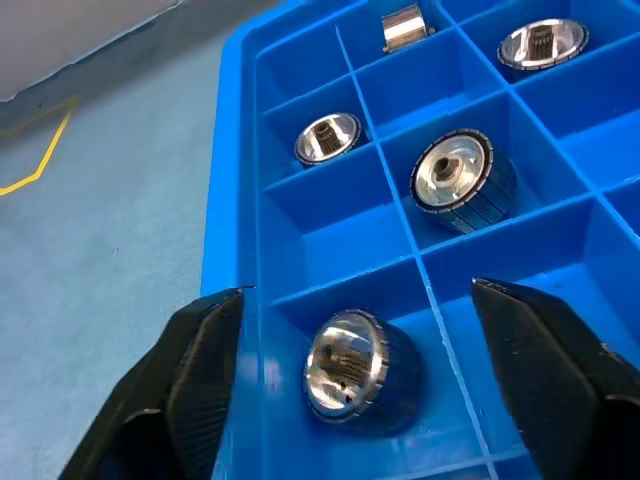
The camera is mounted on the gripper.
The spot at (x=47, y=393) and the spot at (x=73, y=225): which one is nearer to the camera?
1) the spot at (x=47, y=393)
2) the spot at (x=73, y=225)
1) the spot at (x=47, y=393)
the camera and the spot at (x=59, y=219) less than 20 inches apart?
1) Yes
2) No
1) Yes
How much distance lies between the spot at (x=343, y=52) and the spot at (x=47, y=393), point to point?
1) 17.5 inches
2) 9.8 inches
2) 9.8 inches
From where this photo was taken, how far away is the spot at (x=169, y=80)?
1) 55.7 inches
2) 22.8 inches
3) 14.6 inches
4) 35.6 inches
3) 14.6 inches
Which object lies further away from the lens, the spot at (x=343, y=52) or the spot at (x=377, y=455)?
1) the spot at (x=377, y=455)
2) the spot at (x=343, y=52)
2) the spot at (x=343, y=52)
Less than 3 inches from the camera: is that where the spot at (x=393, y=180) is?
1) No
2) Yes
1) No
